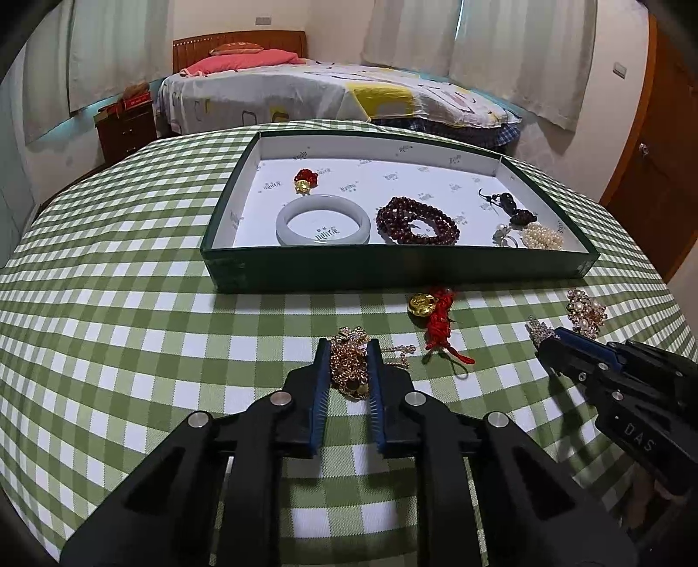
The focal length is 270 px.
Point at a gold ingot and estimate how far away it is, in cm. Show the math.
Pixel: (422, 304)
Endpoints: (408, 302), (435, 308)
Apparent span = sqrt((435 - 408)^2 + (308 - 302)^2) = 28 px
True span ≈ 1.6 cm
Depth = focal length * true span / apparent span = 270 * 1.6 / 28 = 15.4 cm
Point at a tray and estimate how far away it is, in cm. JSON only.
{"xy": [367, 168], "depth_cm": 28.5}
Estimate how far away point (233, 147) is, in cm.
31.4
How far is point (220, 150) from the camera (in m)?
0.307
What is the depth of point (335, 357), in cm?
12.8
